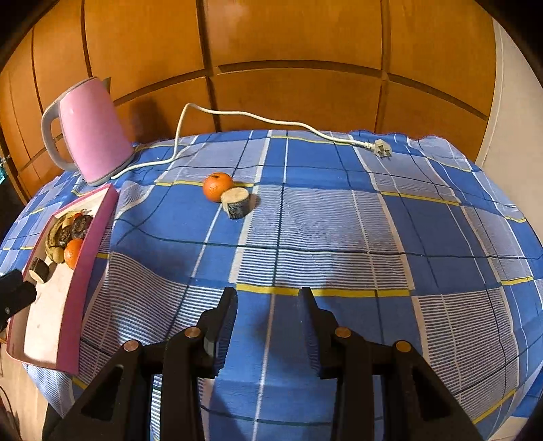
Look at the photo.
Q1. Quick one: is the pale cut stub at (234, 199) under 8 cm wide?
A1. Yes

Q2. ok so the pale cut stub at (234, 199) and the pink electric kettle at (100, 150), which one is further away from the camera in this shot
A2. The pink electric kettle

